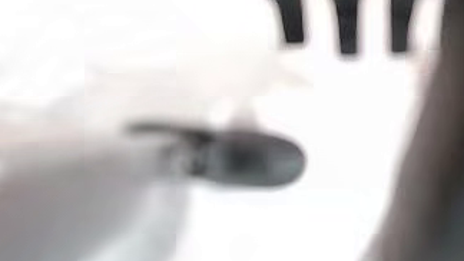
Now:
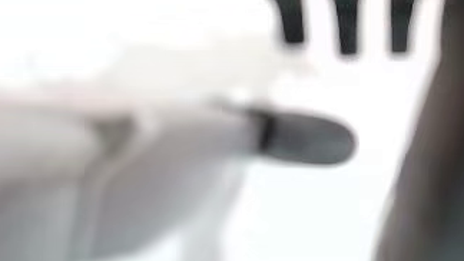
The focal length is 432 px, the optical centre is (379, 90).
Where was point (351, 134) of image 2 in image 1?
[302, 151]
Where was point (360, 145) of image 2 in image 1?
[310, 163]
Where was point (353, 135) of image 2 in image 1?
[303, 152]
